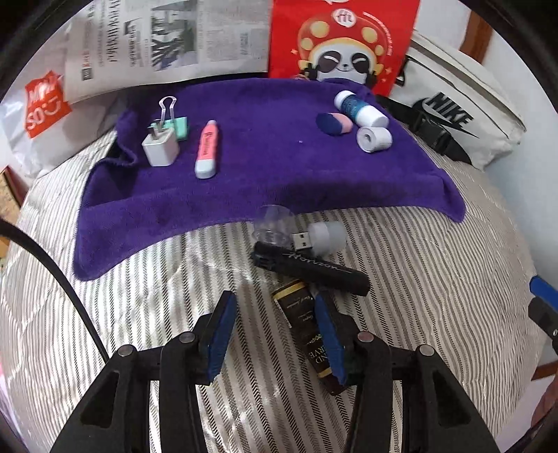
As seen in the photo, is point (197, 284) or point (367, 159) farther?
point (367, 159)

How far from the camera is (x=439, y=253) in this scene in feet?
0.536

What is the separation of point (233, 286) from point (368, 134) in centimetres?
20.7

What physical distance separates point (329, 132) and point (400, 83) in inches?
9.13

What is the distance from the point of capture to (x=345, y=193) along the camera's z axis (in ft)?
0.503

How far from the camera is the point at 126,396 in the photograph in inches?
1.61

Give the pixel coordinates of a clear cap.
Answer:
[272, 226]

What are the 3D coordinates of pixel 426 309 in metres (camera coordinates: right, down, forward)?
(0.125, 0.056, 0.137)

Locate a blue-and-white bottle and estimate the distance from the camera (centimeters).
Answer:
(361, 109), 21.5 centimeters

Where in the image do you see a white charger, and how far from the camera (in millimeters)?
[160, 148], 160 millimeters

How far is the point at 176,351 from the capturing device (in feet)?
0.215

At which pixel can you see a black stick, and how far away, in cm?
(310, 268), 13.0 cm

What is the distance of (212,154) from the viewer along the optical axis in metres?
0.173

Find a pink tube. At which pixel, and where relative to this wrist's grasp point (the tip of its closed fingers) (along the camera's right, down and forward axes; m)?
(208, 149), offset (-0.060, -0.119, 0.044)

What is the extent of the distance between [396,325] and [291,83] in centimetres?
30.8

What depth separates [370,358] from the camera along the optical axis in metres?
0.063

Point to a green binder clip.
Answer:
[176,124]

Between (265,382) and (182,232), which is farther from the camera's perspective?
(182,232)

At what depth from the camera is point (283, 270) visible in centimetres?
13.1

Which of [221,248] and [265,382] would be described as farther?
[221,248]

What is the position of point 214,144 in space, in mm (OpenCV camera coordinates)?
(-57, -92, 180)

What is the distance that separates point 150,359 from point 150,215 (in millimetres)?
96

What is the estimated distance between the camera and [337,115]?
21.3cm
